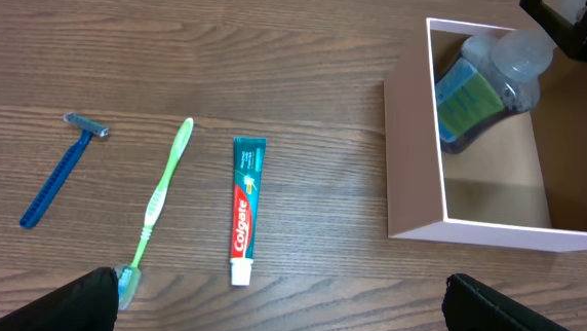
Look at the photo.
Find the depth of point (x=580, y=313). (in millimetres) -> 337 mm
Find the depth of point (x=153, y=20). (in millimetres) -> 388 mm
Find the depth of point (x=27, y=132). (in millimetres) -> 325 mm
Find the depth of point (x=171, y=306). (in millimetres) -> 291 mm
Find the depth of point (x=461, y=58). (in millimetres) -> 303 mm
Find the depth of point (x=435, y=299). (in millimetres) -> 323 mm
